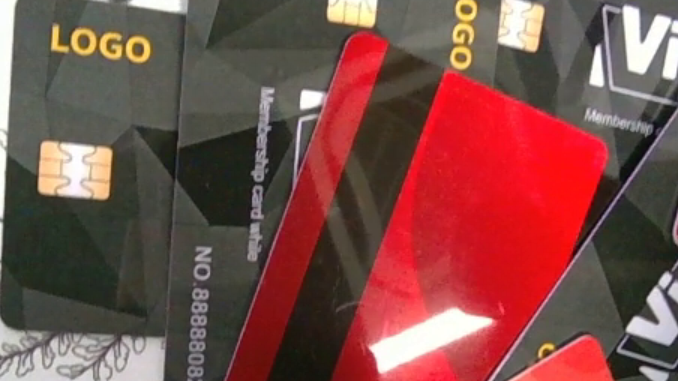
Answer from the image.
Input: which is longer irl, the VIP card at (95, 78) or the red card at (444, 189)
Output: the red card
Input: Answer up or down. In the frame, which way is the VIP card at (95, 78) from the red card at (444, 189)?
Output: up
Input: Which way, left or right, should the VIP card at (95, 78) be dragged across the image to reach the red card at (444, 189)?
Output: right
